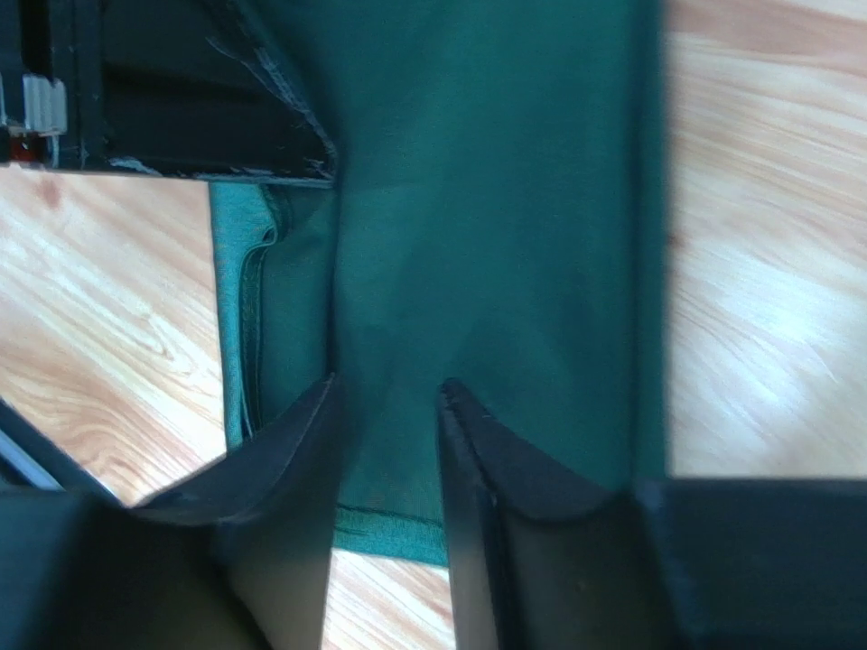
Looking down the gripper's axis, how far ahead of the tips is the napkin seen at (x=487, y=203), in metres? Answer in JSON.
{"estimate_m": 0.065}

how much left or right till im lined up with the napkin seen at (x=487, y=203)
Answer in metres. Answer in JSON. Use signs: + is left.
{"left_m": -0.031}

